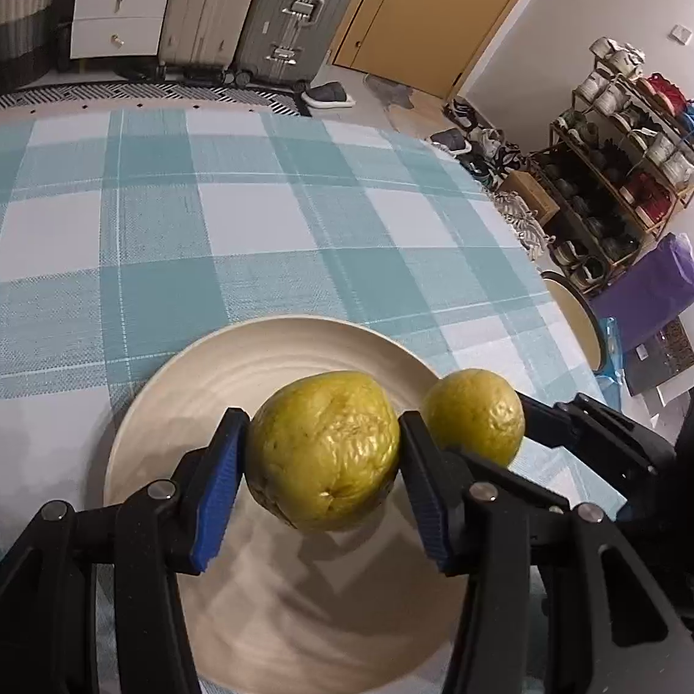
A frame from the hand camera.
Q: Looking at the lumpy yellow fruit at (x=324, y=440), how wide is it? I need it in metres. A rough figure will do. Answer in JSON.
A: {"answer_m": 0.04}
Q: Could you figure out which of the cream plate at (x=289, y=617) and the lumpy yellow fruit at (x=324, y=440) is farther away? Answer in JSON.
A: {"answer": "cream plate"}
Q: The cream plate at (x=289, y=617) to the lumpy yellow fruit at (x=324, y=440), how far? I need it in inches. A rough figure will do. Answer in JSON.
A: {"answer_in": 5}
